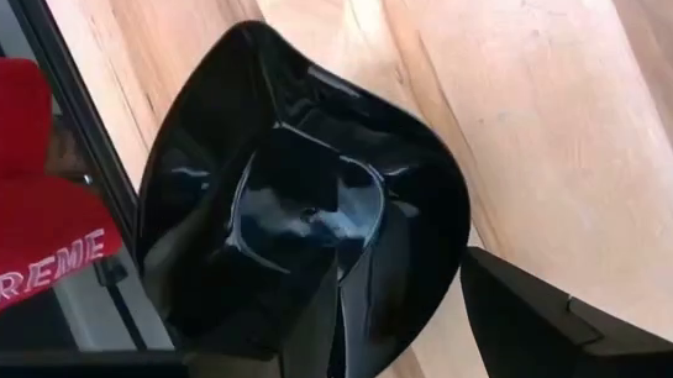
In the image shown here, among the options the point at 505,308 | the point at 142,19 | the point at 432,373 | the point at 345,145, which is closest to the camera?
the point at 505,308

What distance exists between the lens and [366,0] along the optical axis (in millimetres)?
119

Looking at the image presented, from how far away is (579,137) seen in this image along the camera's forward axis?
0.323 ft

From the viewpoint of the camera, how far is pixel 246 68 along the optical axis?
0.337 ft

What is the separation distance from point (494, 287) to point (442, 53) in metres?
0.07

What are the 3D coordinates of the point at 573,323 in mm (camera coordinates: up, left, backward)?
(-22, -38, -61)

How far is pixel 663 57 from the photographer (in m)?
0.09

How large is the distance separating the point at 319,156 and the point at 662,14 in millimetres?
87

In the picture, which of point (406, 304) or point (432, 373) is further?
point (432, 373)

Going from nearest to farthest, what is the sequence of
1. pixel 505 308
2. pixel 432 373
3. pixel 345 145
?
pixel 505 308 < pixel 345 145 < pixel 432 373

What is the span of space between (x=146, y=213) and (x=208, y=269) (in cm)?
2.2

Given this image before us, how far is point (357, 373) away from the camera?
0.11m

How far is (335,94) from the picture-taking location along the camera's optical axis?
102mm

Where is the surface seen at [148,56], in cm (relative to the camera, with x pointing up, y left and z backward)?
(5.3, 7.4, -16.4)

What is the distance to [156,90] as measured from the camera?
16.6 centimetres

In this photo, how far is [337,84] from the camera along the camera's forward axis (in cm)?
10.3

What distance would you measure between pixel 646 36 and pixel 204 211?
117mm

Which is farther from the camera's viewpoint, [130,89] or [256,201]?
[130,89]

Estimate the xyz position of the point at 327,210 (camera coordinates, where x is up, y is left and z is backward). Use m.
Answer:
(-0.006, 0.002, -0.103)

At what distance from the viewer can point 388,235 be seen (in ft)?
0.34

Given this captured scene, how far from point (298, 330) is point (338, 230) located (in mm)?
40

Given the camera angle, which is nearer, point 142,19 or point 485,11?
point 485,11

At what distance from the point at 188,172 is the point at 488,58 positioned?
8.5 centimetres
